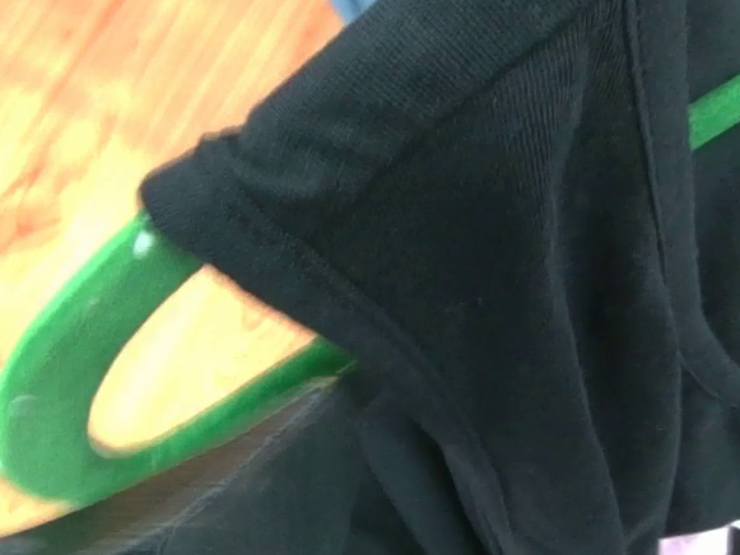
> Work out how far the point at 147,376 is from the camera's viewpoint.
The camera is 55.3cm from the point at 147,376.
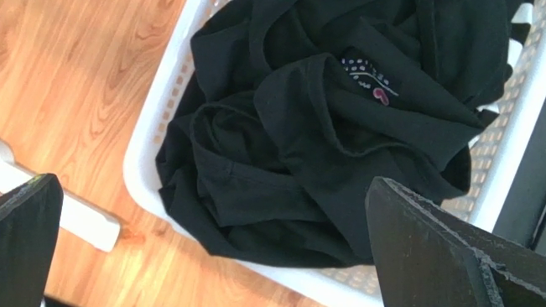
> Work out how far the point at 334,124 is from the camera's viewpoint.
The camera is 34.7cm from the point at 334,124.
